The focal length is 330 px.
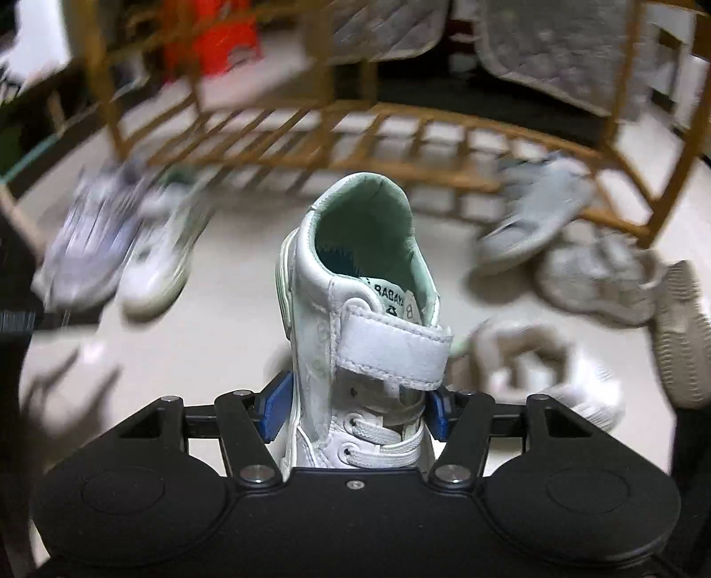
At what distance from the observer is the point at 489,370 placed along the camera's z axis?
0.172m

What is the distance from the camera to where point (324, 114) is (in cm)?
31.1

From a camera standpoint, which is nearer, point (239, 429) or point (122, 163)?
point (239, 429)

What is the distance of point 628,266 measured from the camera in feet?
0.723

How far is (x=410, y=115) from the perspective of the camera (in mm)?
471

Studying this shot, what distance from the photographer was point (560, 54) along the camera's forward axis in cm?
38.0

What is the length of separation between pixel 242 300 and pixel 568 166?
0.331 m

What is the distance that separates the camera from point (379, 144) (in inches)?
19.16

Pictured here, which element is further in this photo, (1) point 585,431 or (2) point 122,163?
(2) point 122,163

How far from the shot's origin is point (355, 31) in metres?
0.455

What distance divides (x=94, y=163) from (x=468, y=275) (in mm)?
872

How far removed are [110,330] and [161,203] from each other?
14.0cm

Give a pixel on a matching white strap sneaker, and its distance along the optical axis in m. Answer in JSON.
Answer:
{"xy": [368, 320], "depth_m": 0.099}

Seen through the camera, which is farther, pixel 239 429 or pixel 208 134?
pixel 208 134

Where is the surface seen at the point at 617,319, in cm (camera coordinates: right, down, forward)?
(26.2, 2.2, 25.6)

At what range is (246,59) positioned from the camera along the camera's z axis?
1222 mm

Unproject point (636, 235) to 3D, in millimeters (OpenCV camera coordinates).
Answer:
(317, -70, 272)

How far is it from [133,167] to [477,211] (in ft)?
1.405
